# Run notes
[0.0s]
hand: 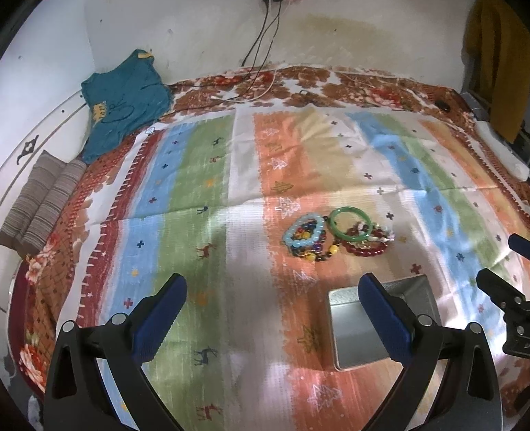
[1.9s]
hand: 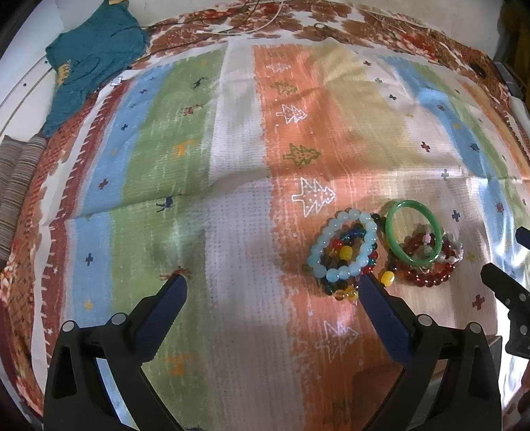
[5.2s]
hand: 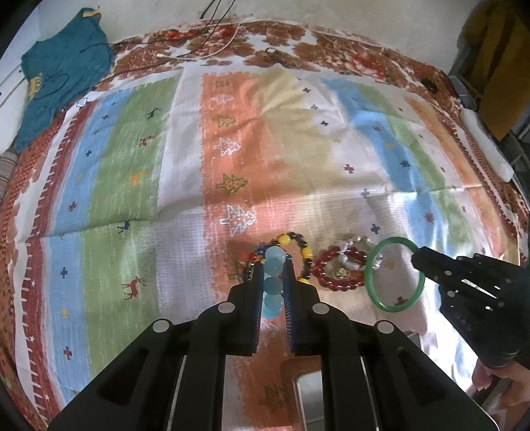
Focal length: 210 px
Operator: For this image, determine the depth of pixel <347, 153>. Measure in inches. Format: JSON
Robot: {"answer_in": 13.2}
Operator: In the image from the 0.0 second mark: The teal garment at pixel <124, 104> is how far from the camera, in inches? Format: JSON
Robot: {"answer_in": 24.2}
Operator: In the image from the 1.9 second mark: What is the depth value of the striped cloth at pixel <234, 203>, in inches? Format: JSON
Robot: {"answer_in": 7.7}
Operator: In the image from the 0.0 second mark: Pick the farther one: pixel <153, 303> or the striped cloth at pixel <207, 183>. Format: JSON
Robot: {"answer": "striped cloth at pixel <207, 183>"}
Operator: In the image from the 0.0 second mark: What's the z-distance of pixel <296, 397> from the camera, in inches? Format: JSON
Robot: {"answer_in": 6.9}
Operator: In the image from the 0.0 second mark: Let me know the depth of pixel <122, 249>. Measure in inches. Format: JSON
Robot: {"answer_in": 12.8}
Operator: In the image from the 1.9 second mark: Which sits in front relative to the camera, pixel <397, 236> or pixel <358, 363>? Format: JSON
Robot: {"answer": "pixel <358, 363>"}
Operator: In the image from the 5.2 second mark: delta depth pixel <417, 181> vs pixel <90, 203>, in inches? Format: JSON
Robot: {"answer_in": 3.6}
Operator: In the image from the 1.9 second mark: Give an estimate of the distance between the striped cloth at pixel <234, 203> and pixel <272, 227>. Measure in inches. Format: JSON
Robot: {"answer_in": 1.6}
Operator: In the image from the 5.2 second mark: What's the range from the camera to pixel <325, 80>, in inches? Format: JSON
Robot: {"answer_in": 18.6}
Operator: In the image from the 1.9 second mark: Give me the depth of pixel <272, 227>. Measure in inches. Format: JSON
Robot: {"answer_in": 7.5}
